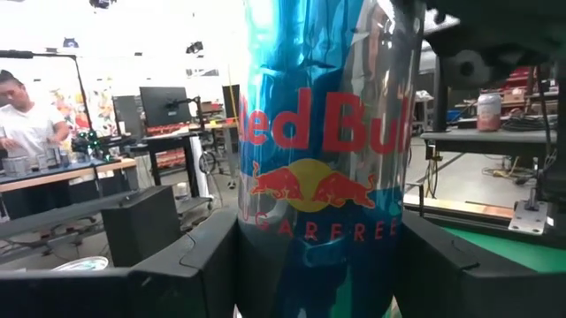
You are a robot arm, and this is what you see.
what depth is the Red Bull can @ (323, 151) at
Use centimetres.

6.7 cm

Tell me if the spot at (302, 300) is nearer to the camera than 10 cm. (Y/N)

Y

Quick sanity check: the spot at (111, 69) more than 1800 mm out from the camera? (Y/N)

Y

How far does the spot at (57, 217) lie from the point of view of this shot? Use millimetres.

2455 mm

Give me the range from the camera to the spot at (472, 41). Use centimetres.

13.5 cm

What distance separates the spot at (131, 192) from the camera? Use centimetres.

280.9 cm

